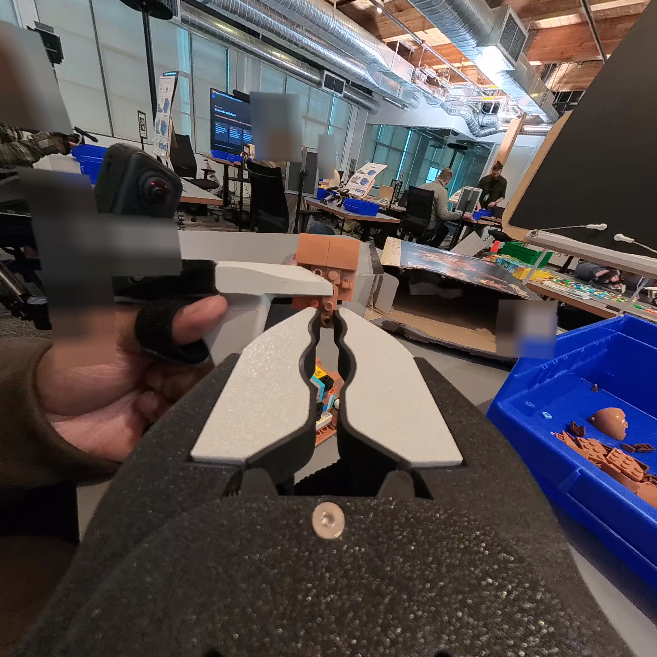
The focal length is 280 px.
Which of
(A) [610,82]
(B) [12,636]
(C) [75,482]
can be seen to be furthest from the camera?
(A) [610,82]

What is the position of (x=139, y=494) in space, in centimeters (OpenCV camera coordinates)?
(-3.9, 3.4, 5.6)

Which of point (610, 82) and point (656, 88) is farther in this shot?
point (610, 82)

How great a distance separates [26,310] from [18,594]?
355 millimetres

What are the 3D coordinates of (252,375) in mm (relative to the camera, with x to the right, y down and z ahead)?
(-24, 15, 86)

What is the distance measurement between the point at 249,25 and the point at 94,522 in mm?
6423

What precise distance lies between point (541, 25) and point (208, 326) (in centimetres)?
663.8

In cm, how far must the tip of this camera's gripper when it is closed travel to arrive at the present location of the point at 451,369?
27.1

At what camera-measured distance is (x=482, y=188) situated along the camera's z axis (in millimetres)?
4240

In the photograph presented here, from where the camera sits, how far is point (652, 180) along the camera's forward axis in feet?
1.37

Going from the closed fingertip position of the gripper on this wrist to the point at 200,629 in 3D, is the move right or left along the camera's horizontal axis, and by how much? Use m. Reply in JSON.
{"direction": "left", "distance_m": 0.017}

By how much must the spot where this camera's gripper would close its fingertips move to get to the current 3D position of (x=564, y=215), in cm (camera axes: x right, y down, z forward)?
(41.6, -19.1, 34.0)

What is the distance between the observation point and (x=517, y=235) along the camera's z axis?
533 mm

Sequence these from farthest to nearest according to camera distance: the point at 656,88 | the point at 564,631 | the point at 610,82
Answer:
the point at 610,82, the point at 656,88, the point at 564,631

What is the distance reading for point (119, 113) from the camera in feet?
15.79

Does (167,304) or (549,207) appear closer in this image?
(167,304)

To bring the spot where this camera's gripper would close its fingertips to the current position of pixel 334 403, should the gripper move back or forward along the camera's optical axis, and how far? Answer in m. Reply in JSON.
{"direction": "forward", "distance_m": 0.081}

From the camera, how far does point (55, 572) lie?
0.469 ft

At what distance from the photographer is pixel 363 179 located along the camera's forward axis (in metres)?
2.92

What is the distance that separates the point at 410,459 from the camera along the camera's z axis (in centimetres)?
6.4

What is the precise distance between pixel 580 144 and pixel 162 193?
658 millimetres

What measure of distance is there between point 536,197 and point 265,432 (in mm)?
657

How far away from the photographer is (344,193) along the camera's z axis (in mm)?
2615

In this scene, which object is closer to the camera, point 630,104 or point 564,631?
point 564,631

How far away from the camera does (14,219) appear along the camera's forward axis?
1.180 feet

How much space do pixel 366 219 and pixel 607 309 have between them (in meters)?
1.75

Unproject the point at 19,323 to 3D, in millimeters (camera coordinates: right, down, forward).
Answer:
(-1611, -24, 1436)
